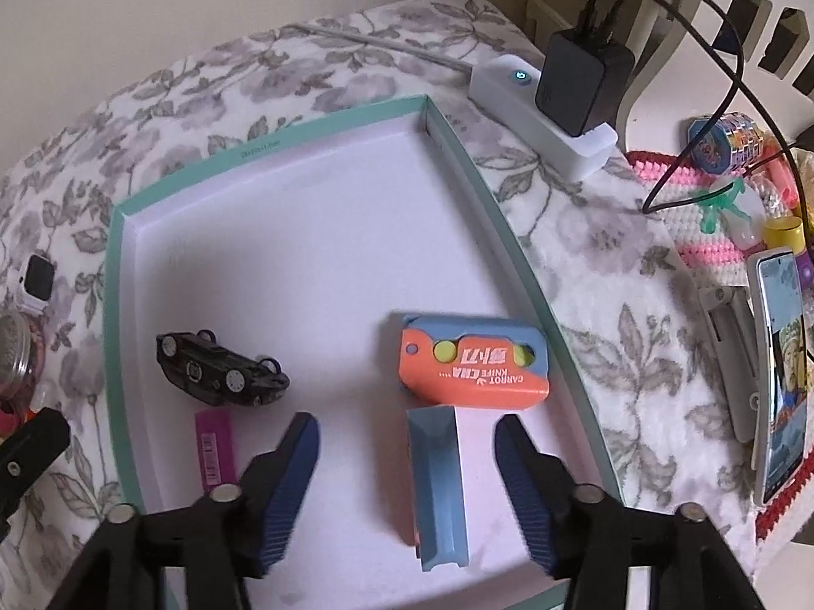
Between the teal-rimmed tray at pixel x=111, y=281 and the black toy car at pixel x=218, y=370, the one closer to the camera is the black toy car.
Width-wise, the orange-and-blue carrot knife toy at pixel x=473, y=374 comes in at 4.3cm.
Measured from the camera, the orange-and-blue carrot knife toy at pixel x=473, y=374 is 16.4cm away.
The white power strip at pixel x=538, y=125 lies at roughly 22.0cm from the camera.
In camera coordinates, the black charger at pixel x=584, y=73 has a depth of 16.1cm.
